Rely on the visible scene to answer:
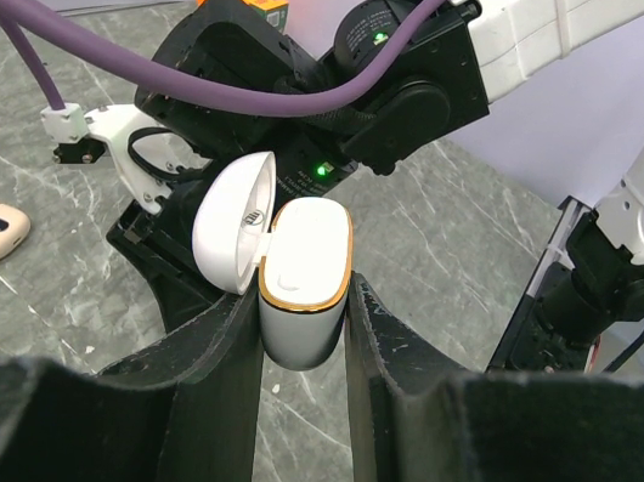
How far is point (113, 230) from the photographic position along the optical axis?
290 millimetres

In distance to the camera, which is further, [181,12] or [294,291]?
[181,12]

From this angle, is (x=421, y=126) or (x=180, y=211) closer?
(x=421, y=126)

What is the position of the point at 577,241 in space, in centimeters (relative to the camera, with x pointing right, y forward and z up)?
(24.1, 44.3, 0.0)

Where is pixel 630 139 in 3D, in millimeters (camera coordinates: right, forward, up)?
(427, 643, 141)

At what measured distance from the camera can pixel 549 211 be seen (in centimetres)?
68.6

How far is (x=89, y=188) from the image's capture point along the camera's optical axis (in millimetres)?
461

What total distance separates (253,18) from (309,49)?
0.69 meters

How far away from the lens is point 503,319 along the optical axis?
50.4cm

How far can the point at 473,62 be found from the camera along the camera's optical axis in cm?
21.7

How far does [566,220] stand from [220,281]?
682 mm

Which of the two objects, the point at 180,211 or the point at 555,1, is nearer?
the point at 555,1

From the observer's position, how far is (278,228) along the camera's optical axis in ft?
0.44

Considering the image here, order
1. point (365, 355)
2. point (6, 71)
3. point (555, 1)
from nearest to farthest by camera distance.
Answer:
point (365, 355), point (555, 1), point (6, 71)

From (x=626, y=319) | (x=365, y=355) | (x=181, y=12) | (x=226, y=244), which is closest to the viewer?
(x=365, y=355)

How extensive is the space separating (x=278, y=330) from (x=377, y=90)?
0.14m

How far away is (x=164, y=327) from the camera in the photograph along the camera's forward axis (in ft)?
1.16

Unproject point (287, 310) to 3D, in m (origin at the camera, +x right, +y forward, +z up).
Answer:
(-0.008, 0.111, -0.016)

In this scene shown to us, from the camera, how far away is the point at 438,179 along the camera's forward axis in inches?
25.84

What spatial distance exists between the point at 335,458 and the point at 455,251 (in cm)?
29.2

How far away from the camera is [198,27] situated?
0.20 m

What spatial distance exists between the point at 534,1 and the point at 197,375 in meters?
0.22

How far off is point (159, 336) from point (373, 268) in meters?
0.22
